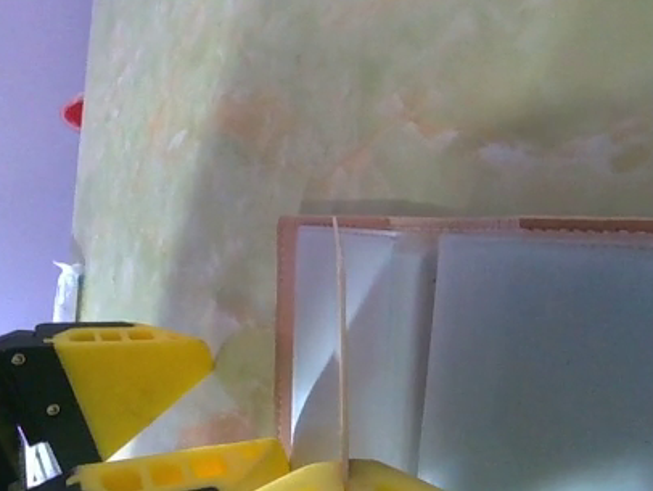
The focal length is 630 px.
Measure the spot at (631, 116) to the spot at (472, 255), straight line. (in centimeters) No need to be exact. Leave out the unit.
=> 4
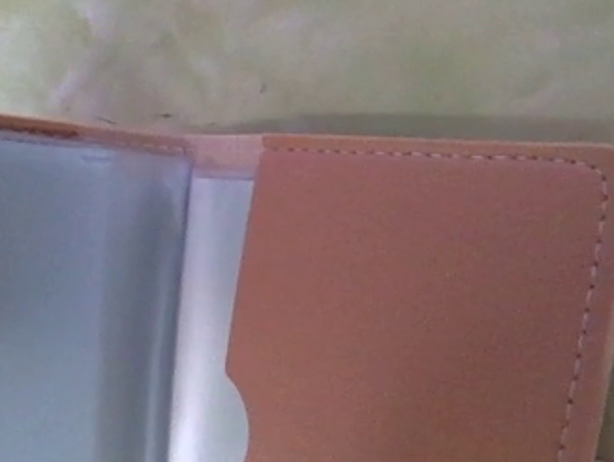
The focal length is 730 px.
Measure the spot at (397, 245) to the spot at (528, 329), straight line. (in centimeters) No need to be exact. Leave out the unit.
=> 2
